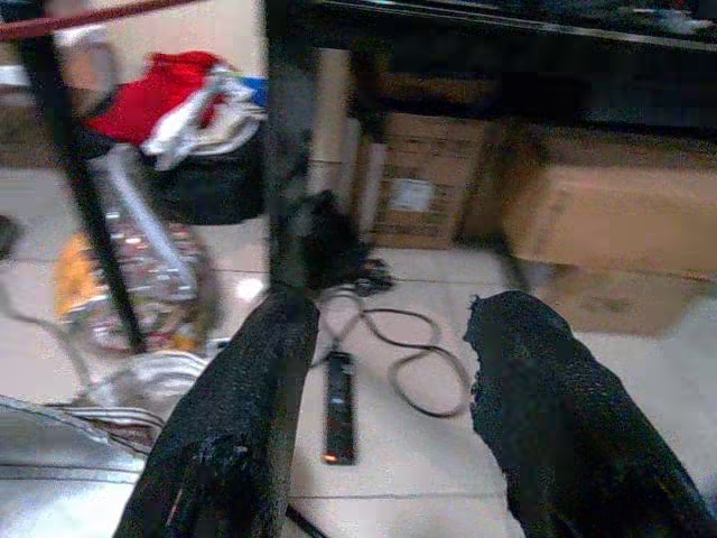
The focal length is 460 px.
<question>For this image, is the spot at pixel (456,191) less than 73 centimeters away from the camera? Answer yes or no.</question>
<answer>No</answer>
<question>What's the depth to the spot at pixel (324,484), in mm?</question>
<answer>818 millimeters</answer>
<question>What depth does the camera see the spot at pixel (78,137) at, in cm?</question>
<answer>38.1 centimeters</answer>
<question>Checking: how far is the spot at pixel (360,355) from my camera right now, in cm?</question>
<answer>102.0 centimeters</answer>
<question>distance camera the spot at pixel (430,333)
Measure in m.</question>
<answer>1.080 meters</answer>
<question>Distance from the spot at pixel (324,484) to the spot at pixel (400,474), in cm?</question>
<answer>14.3 centimeters</answer>
